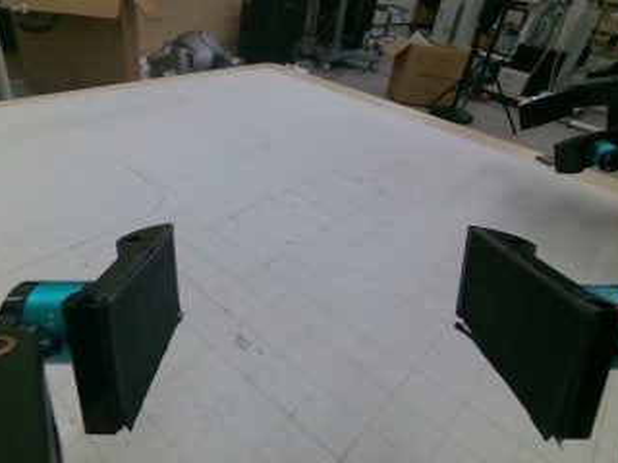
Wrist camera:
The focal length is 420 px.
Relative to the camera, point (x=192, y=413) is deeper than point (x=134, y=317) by 8.4 cm.
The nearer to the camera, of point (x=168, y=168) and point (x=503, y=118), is point (x=168, y=168).
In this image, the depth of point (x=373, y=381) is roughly 18.6 cm.
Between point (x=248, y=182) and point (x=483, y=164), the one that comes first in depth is point (x=248, y=182).
